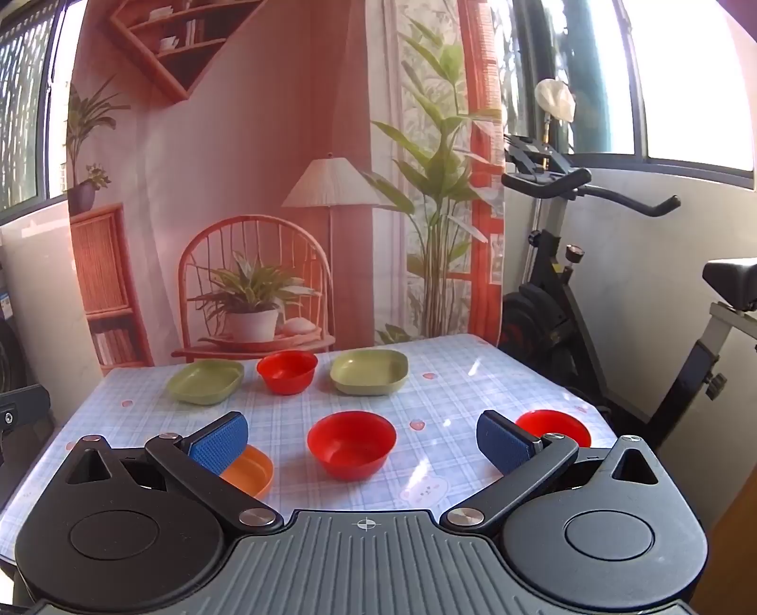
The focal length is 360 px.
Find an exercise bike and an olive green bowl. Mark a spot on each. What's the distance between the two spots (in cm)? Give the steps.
Exercise bike: at (545, 331), depth ≈ 93.8 cm
Olive green bowl: at (372, 370), depth ≈ 70.8 cm
Gap across the image ≈ 51.9 cm
Depth gap = 93.8 - 70.8 = 23.0 cm
Total distance = sqrt(gap across the image^2 + depth gap^2) = sqrt(51.9^2 + 23.0^2) = 56.8 cm
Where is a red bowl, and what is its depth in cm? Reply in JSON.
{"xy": [350, 443], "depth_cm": 49.1}
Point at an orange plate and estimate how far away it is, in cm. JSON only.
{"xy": [250, 472], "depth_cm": 42.3}
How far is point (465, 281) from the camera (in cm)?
96.7
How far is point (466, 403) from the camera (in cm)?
58.8
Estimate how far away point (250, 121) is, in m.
0.71
